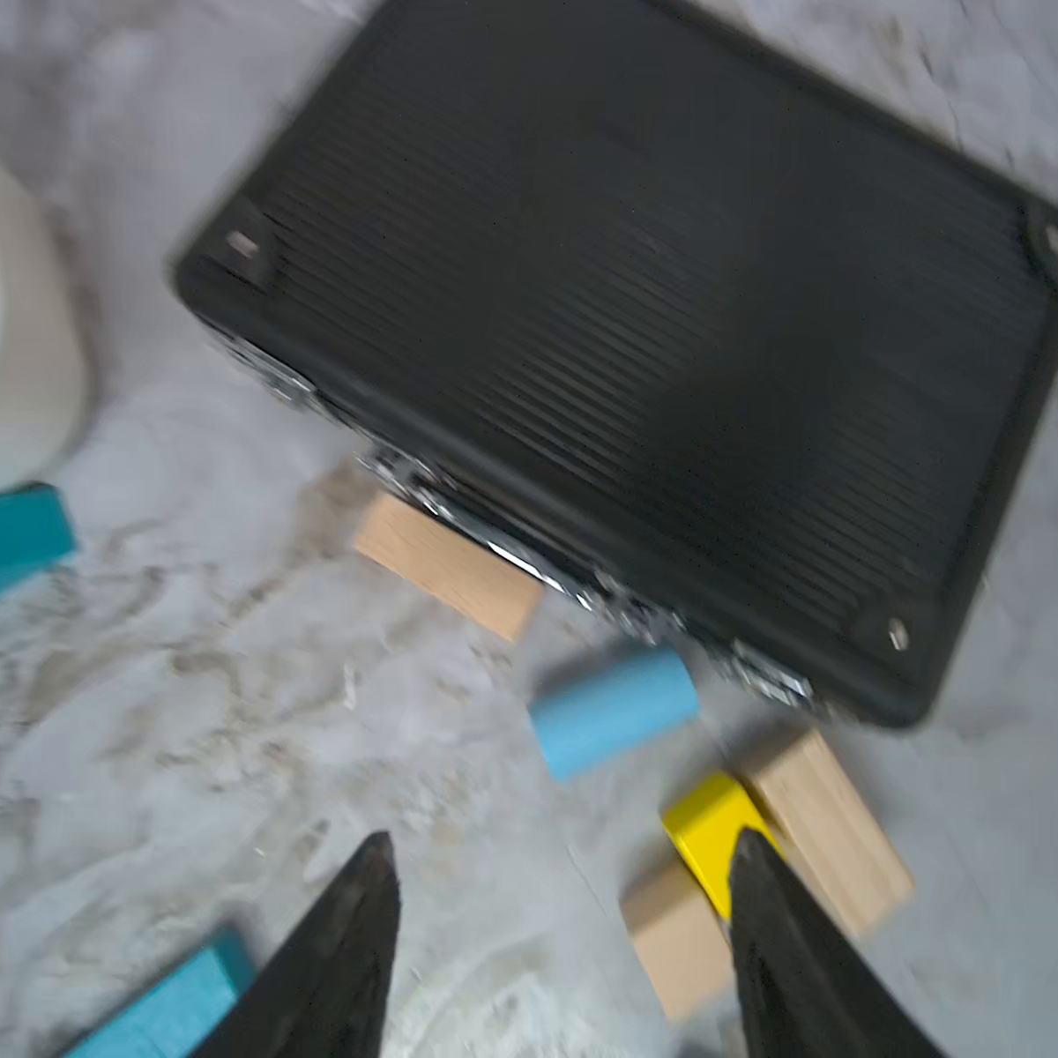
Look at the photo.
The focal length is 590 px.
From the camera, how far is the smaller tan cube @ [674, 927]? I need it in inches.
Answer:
7.9 inches
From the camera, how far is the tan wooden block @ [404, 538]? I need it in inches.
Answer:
9.3 inches
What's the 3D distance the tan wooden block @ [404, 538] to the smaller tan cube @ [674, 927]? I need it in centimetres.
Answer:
16.3 centimetres
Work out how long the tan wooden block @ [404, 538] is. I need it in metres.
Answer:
0.075 metres
